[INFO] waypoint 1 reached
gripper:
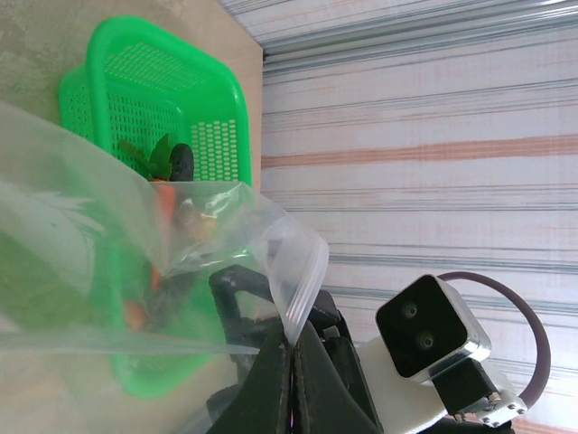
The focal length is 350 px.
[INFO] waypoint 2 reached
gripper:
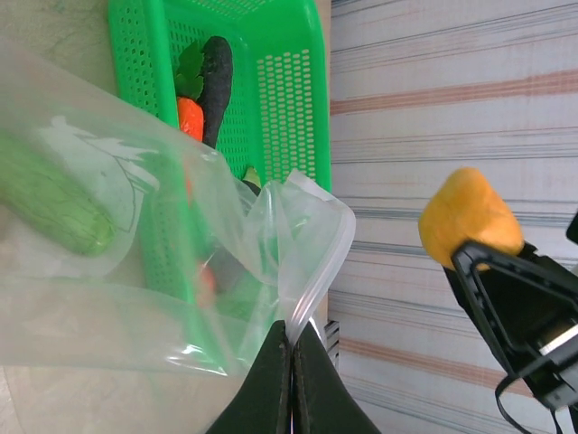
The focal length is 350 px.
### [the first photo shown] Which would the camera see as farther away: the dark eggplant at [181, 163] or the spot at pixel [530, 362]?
The spot at pixel [530, 362].

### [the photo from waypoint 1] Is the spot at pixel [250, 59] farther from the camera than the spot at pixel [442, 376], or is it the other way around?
The spot at pixel [250, 59].

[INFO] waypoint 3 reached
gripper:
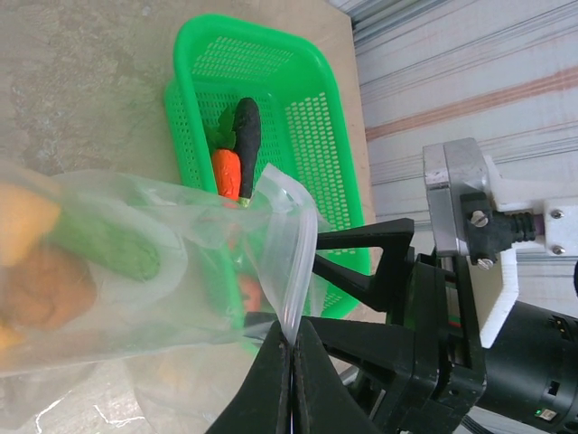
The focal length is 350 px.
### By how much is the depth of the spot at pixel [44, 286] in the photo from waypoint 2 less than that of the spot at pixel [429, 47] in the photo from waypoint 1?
44.9 centimetres.

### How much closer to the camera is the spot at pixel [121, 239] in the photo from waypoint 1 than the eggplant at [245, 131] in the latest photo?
14.4 centimetres.

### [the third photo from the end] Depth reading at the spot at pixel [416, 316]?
Roughly 17.4 centimetres.

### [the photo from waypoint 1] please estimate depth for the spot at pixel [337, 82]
Roughly 79.8 centimetres.

